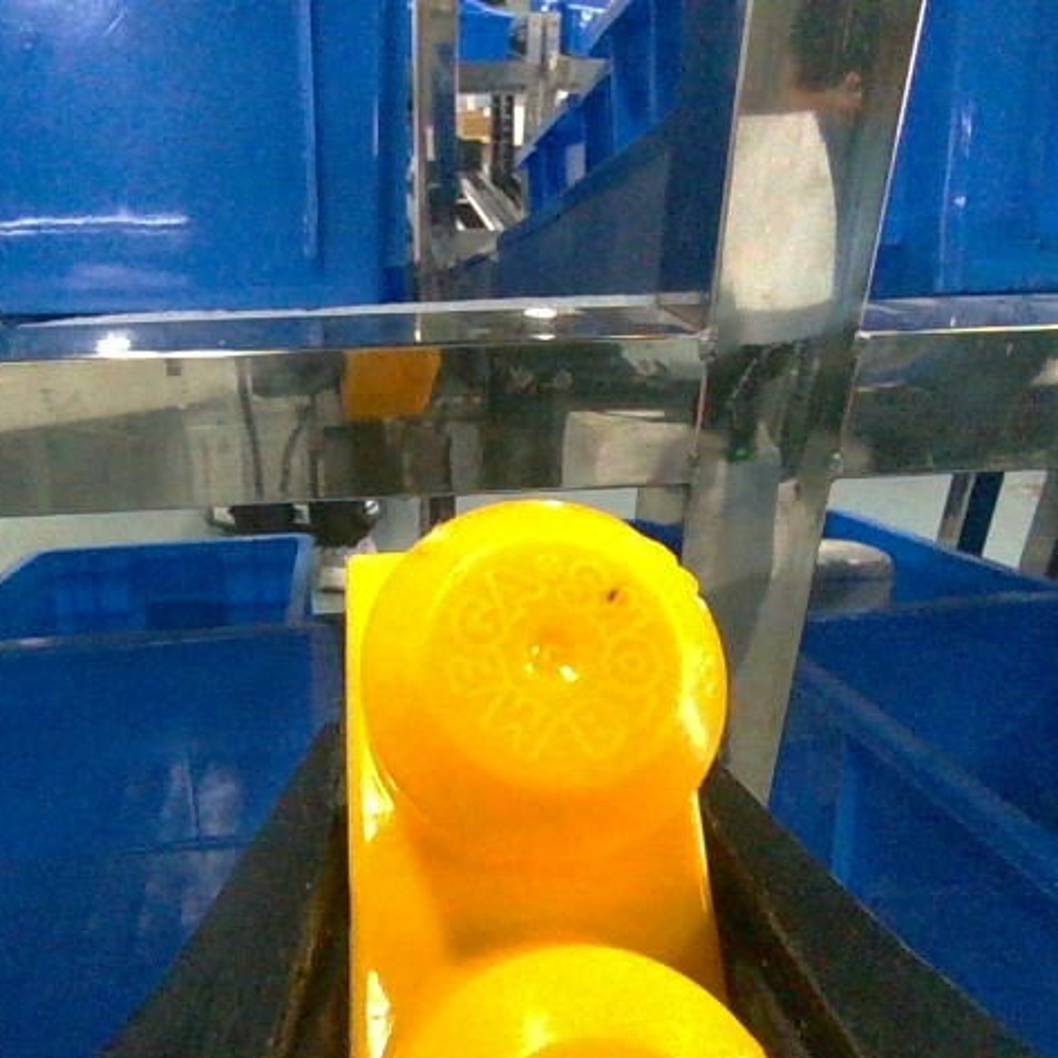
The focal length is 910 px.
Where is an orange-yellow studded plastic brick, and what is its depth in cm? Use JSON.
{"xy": [537, 698], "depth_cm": 6.4}
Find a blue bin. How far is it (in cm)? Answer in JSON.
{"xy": [240, 580], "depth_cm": 108.7}
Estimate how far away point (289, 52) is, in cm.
28.1
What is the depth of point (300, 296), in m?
0.304
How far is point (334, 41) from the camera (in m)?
0.286
